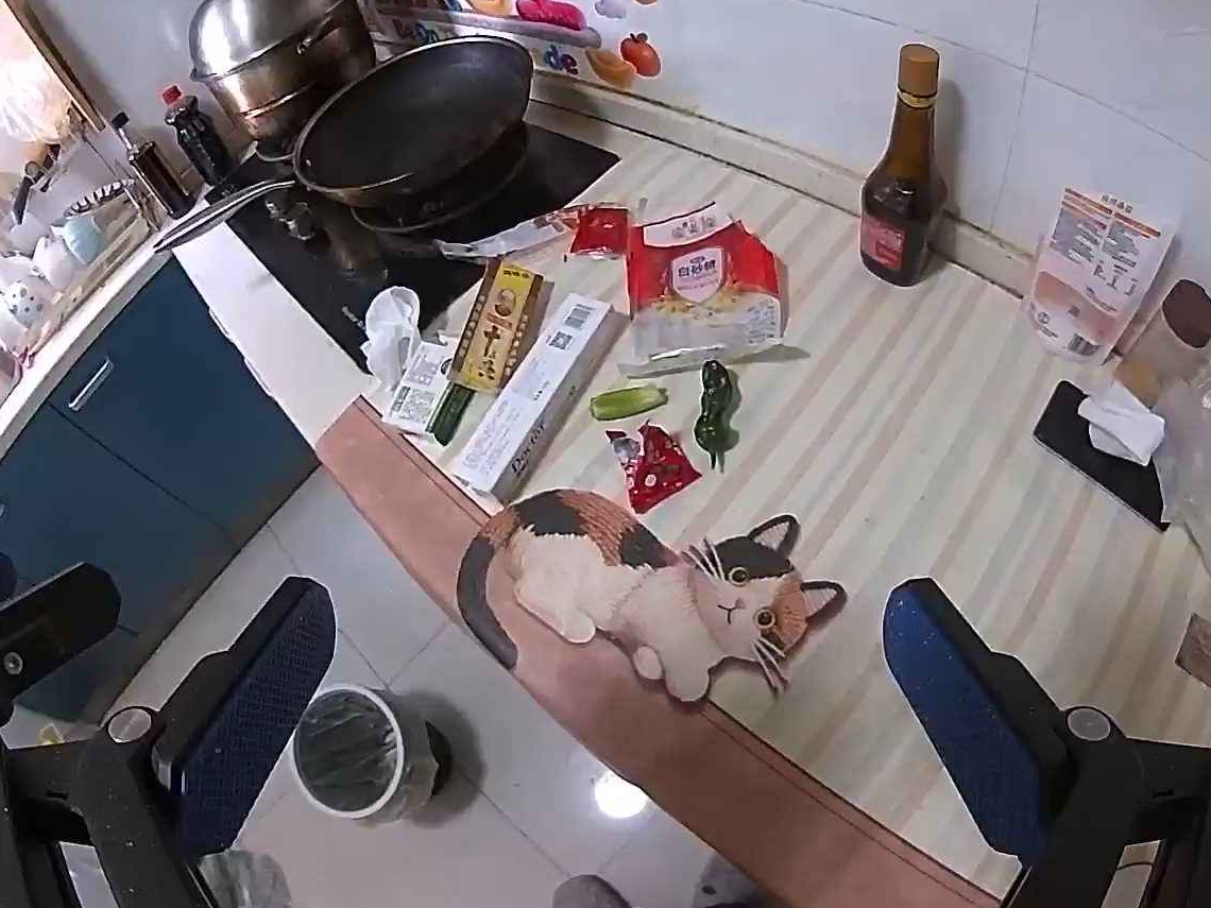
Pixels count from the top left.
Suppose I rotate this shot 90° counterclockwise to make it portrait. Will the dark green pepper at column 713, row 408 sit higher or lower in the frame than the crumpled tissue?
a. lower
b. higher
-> b. higher
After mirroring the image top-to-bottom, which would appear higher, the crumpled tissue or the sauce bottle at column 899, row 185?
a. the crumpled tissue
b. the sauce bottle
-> a. the crumpled tissue
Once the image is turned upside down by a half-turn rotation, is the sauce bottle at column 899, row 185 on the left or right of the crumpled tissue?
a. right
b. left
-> b. left
